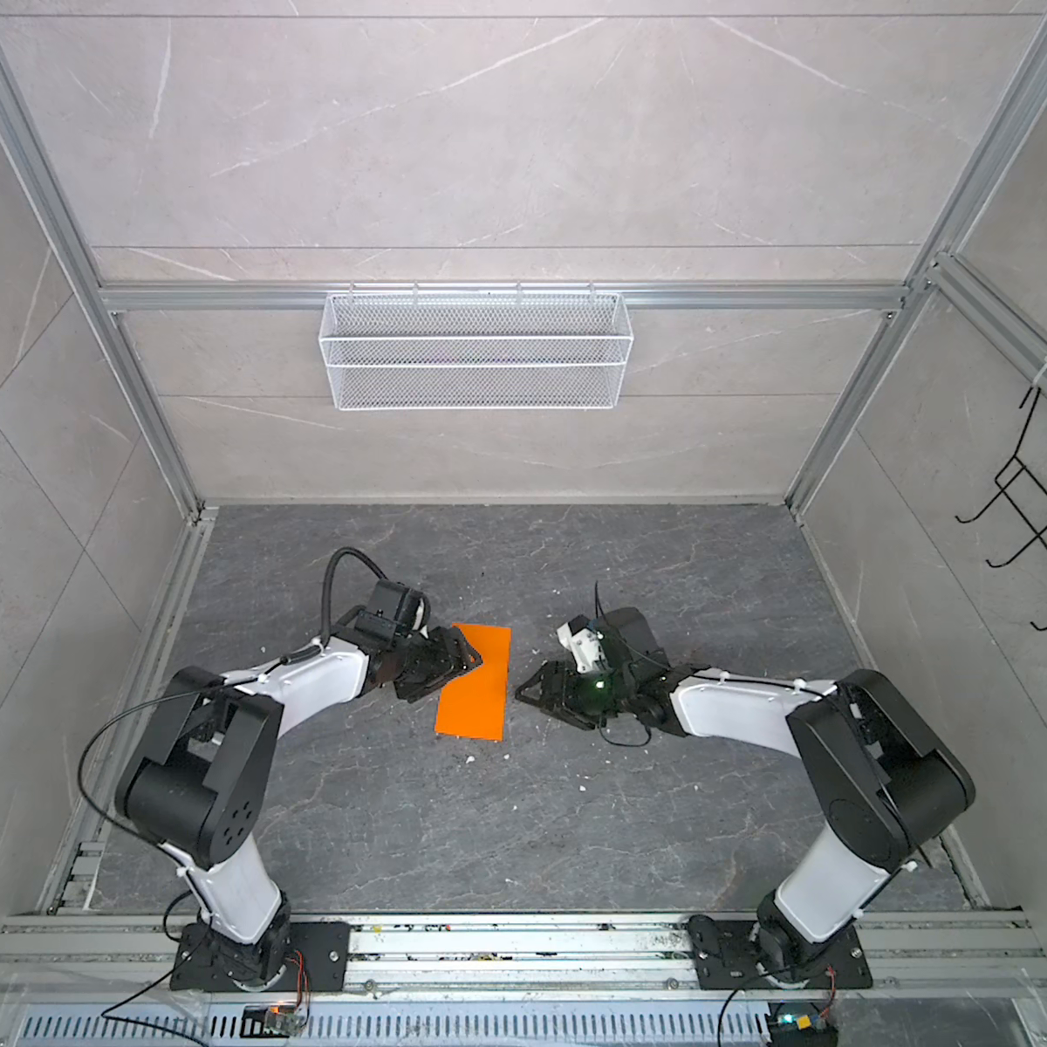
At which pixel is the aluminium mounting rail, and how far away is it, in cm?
(65, 954), 76.3 cm
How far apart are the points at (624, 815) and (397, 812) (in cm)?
30.6
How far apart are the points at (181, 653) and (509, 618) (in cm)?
53.4
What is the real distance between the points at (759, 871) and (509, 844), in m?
0.323
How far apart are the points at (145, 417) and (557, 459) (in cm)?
72.9
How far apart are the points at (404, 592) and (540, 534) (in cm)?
48.0
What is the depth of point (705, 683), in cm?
66.2
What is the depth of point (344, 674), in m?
0.648
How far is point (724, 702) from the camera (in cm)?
61.9
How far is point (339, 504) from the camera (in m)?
1.232
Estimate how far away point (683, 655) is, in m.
1.025
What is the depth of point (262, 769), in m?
0.502
